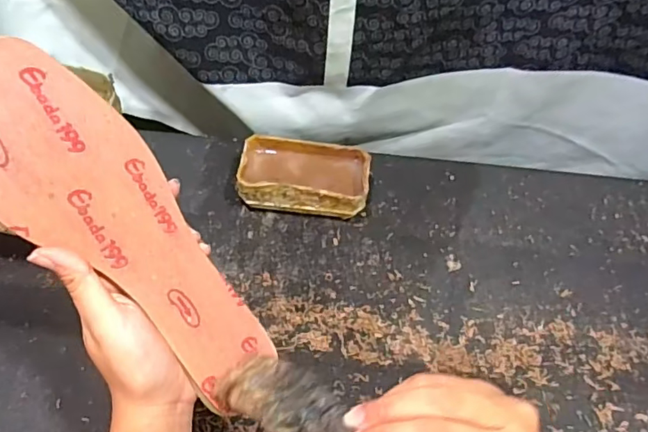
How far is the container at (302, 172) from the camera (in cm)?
53.3
